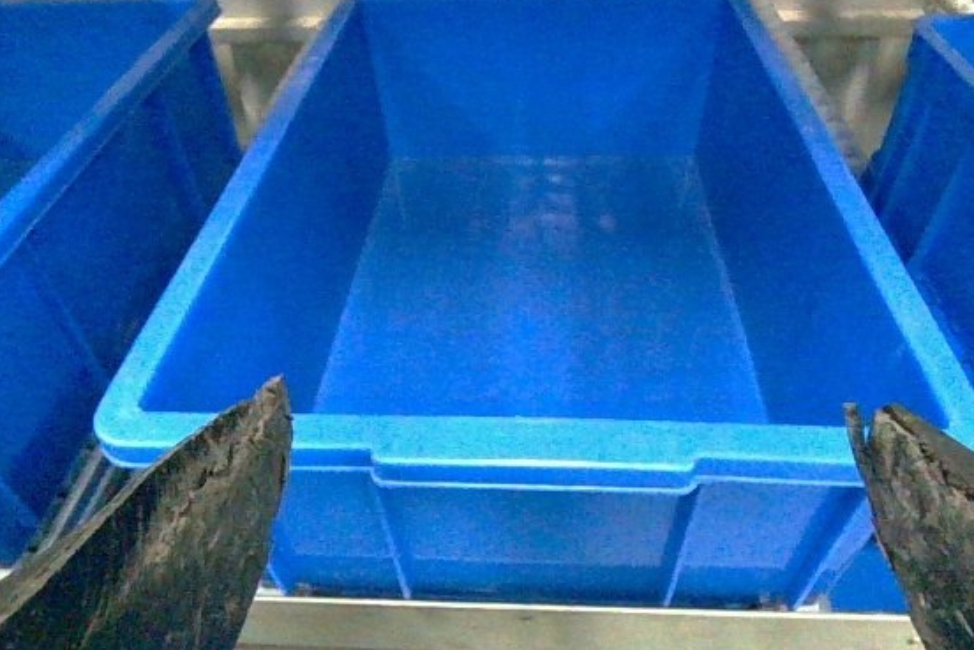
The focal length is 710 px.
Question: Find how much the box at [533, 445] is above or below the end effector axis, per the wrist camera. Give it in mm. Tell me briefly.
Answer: I'd say 120mm down.

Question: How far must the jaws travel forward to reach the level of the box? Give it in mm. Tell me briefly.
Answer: Approx. 118mm.

